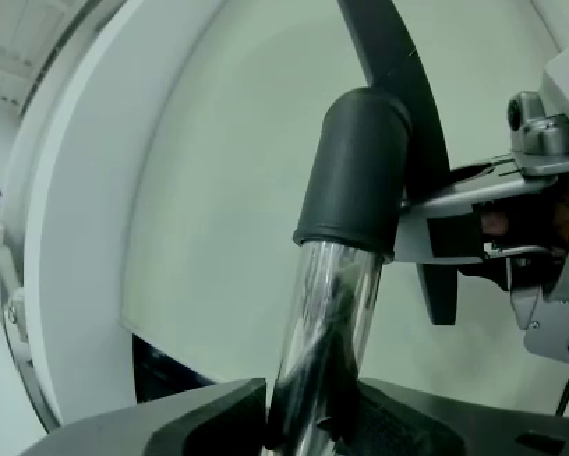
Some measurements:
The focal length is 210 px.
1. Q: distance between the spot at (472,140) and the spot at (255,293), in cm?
32.5
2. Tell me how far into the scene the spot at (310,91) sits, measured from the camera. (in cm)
28.5
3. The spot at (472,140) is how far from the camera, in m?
0.197
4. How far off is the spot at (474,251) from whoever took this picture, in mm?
69
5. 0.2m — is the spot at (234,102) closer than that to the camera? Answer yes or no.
No
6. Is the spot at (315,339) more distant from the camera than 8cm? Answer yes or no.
No
